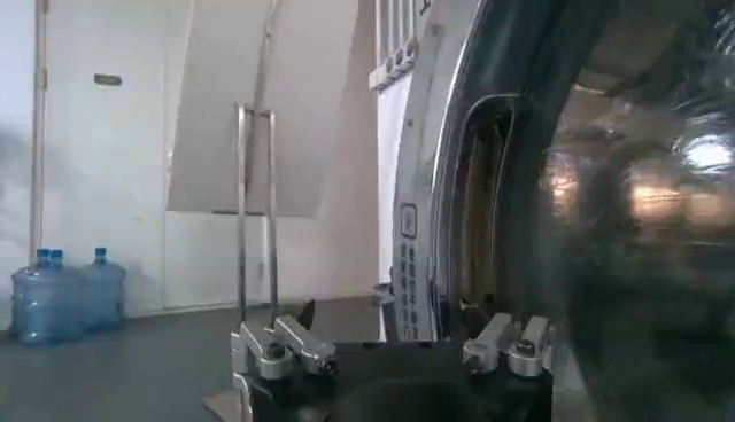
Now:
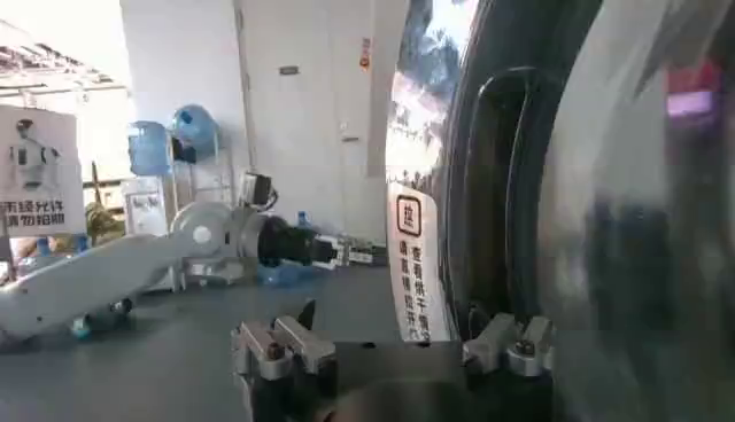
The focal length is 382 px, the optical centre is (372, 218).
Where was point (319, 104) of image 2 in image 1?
[143, 125]
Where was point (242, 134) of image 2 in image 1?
[25, 144]
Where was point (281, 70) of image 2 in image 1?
[96, 77]
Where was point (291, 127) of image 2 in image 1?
[101, 145]
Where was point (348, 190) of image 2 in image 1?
[170, 226]
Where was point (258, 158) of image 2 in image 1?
[46, 176]
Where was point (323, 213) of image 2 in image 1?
[135, 251]
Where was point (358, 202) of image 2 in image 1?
[182, 240]
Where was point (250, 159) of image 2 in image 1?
[33, 176]
